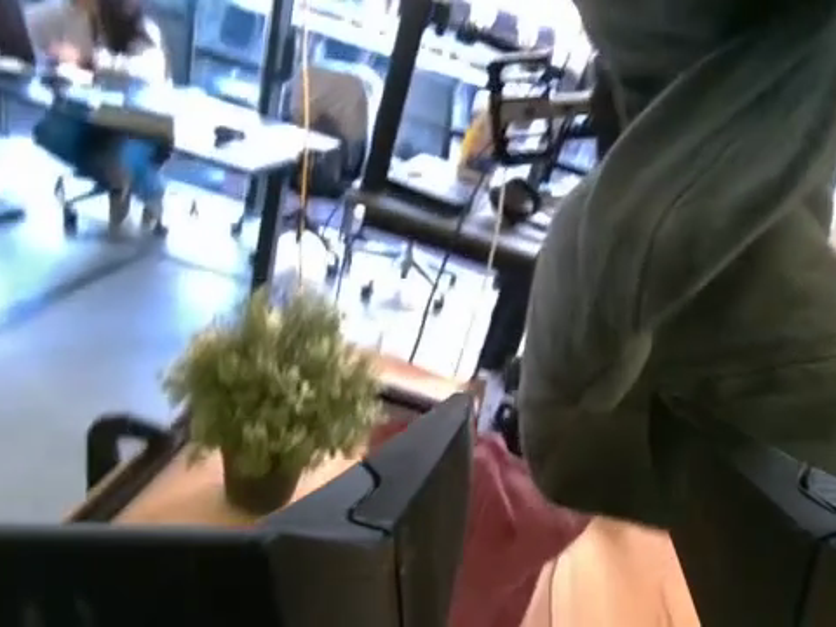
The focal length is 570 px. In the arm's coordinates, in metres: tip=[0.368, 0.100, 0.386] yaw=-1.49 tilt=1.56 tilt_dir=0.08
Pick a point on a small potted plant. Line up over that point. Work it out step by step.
Small potted plant: at (274, 392)
Spot straight below the gripper: (548, 417)
Offset right in the image ≈ -0.132 m
Offset up in the image ≈ 0.307 m
Image right, in the arm's axes = (cos(yaw), sin(yaw)) = (cos(-1.49), sin(-1.49)) = (0.081, -0.997)
Image up, in the arm's axes = (-sin(yaw), cos(yaw)) = (0.997, 0.081)
Move = offset right · image right + offset up · image up = -0.132 · (0.081, -0.997) + 0.307 · (0.997, 0.081) = (0.295, 0.156) m
Target = tip + move = (0.368, 0.100) + (0.295, 0.156) = (0.663, 0.256) m
Length of the move = √(0.295² + 0.156²) = 0.334 m
Lined up before moving (within 0.02 m)? 0.334 ≥ 0.02, so no
